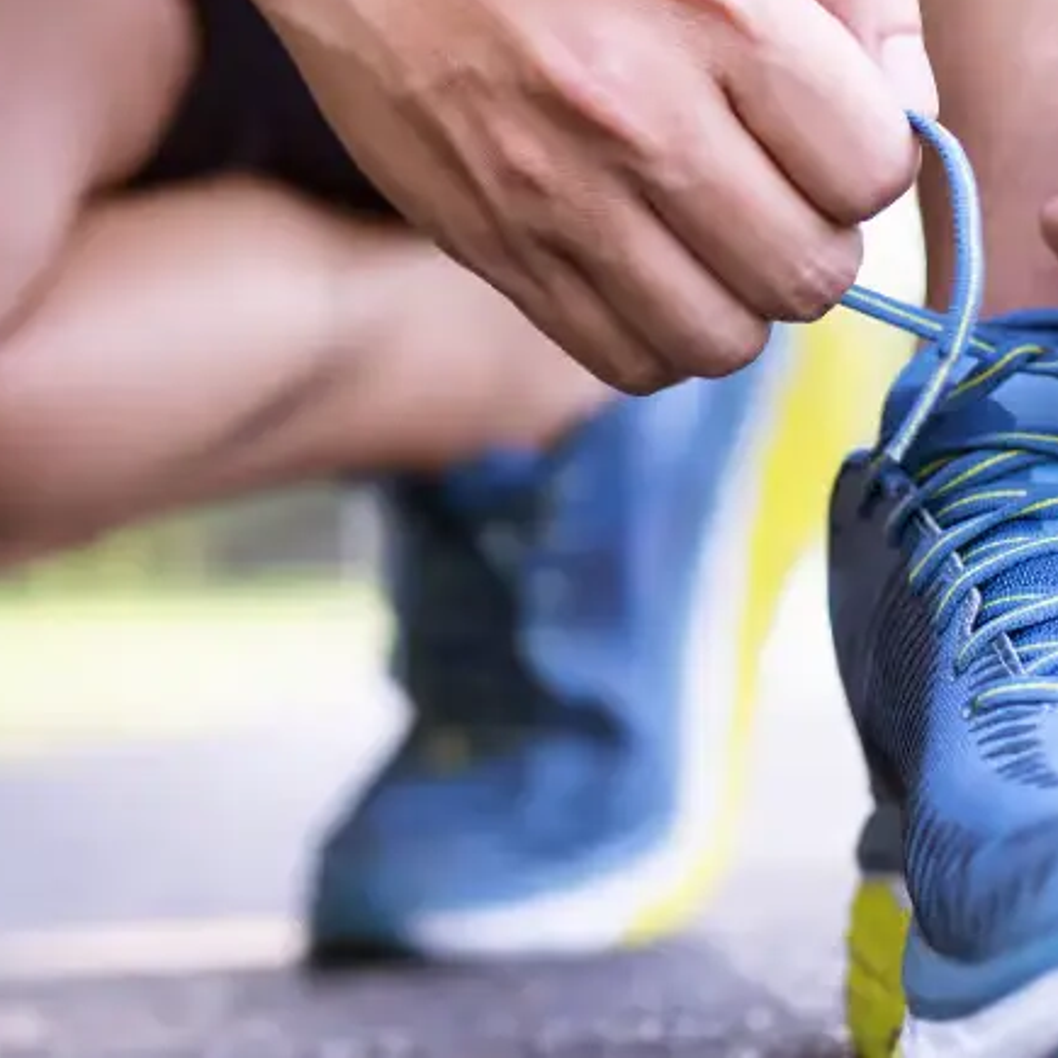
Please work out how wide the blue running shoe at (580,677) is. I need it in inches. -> 4.2 in.
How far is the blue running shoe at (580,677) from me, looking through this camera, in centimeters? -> 101.4 cm.
